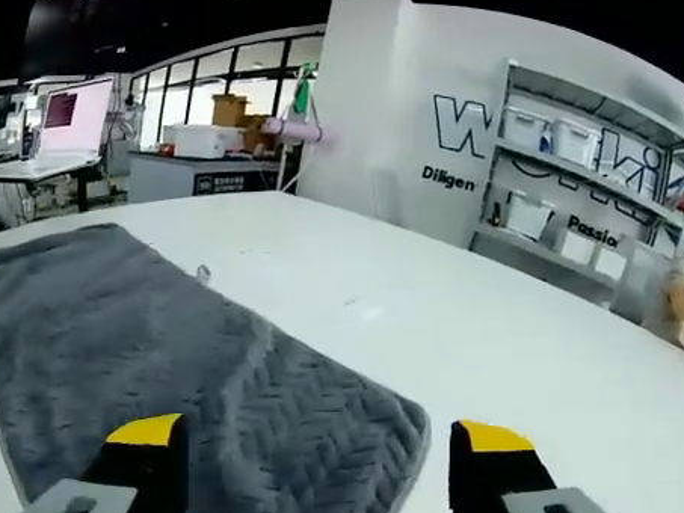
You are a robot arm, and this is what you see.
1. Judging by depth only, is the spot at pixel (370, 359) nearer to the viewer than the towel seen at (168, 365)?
No
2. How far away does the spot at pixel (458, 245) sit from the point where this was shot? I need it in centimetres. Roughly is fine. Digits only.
254
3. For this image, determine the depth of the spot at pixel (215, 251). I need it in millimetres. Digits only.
550
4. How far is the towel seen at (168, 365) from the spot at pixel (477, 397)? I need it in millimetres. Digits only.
325
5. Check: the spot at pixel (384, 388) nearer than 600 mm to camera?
Yes
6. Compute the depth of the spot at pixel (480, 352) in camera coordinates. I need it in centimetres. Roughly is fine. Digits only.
40
